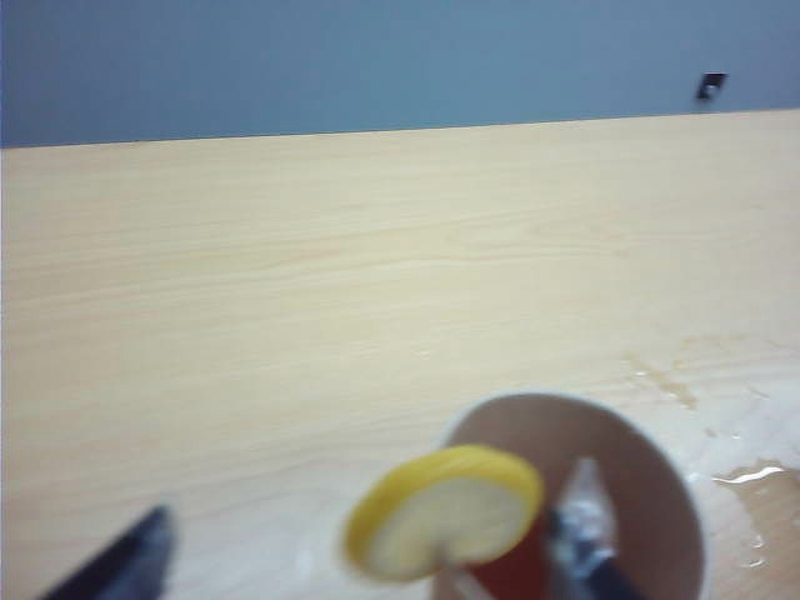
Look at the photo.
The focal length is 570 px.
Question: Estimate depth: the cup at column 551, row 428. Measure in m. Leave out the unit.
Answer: 0.175

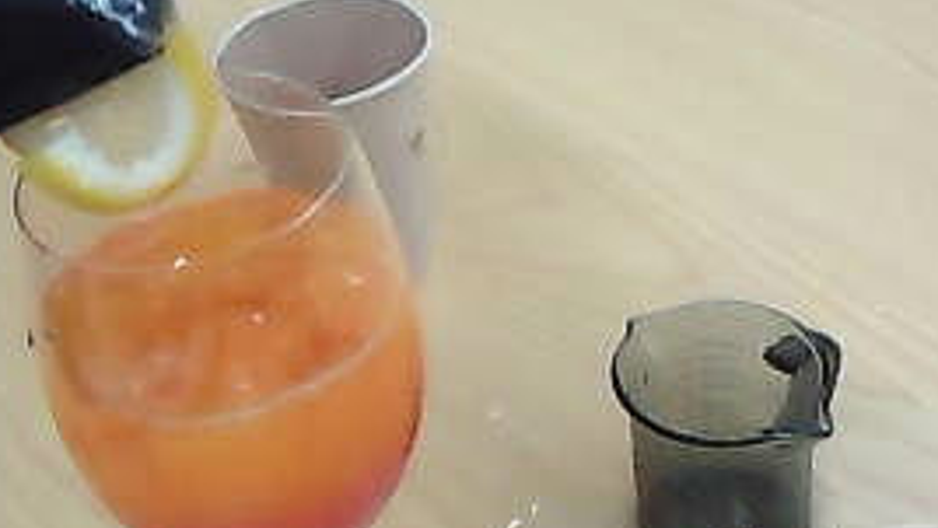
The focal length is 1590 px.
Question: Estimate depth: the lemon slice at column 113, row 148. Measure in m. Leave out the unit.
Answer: 0.318

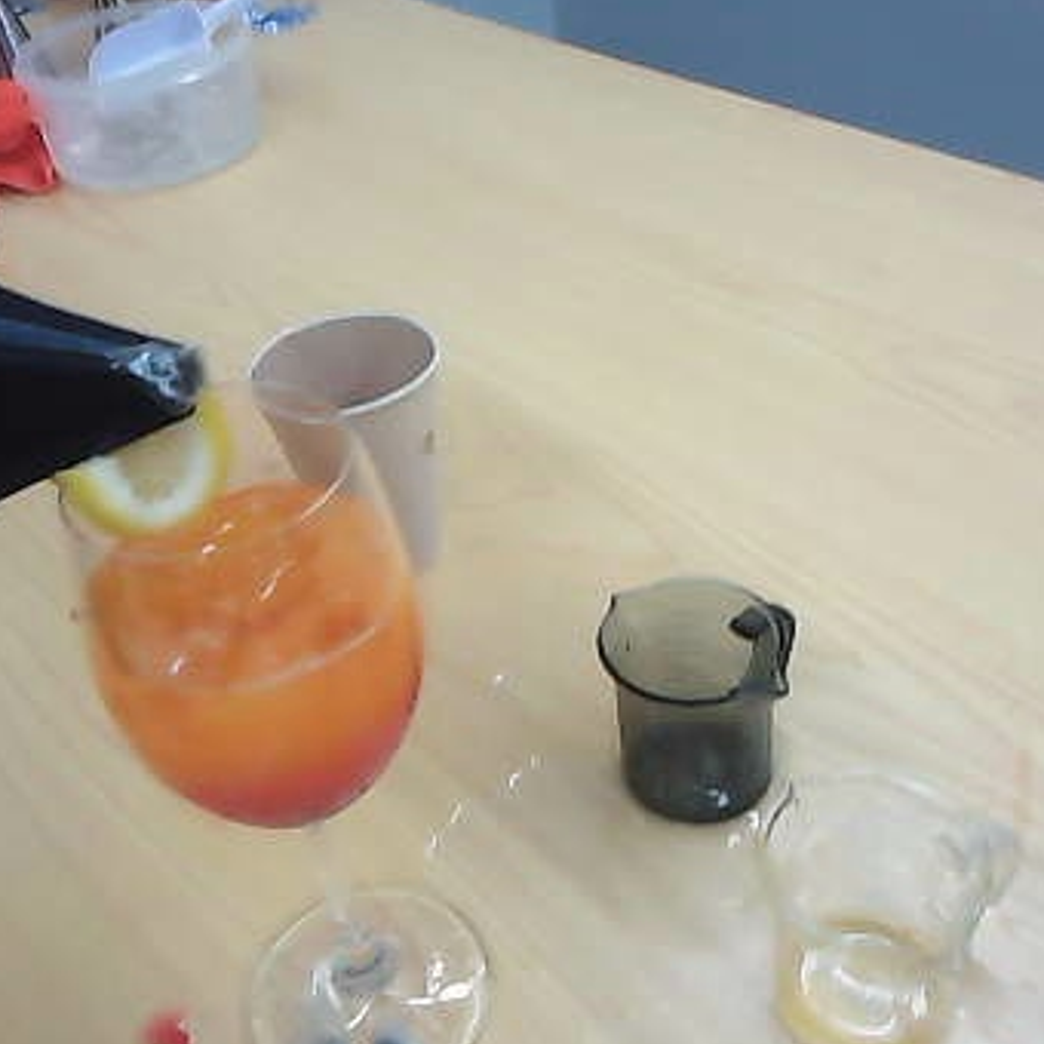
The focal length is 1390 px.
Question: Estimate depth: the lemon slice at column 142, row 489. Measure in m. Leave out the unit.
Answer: 0.313

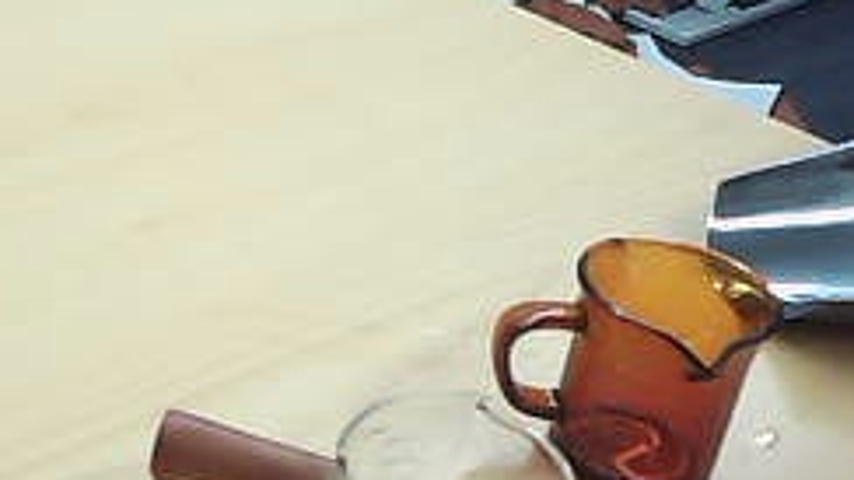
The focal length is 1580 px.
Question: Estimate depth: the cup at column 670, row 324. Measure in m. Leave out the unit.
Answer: 0.460

